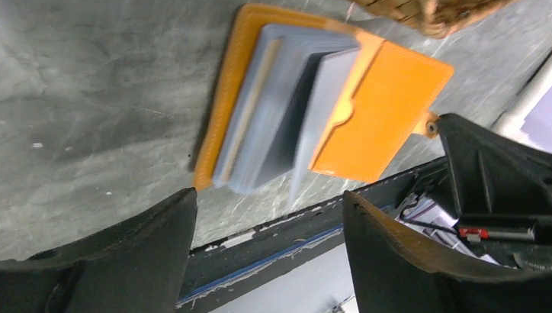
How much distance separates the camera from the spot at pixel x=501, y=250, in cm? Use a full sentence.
Relative to the camera, the spot at pixel x=501, y=250 sits at a depth of 24.5 centimeters.
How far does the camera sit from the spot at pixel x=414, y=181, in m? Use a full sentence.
The estimated depth of the spot at pixel x=414, y=181 from the camera is 0.464 meters.
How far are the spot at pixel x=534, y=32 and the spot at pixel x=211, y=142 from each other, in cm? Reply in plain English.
Straight-line distance, the spot at pixel x=534, y=32 to the spot at pixel x=211, y=142: 40.6 centimeters.
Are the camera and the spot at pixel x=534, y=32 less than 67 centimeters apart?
yes
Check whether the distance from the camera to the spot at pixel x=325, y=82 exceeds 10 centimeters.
yes
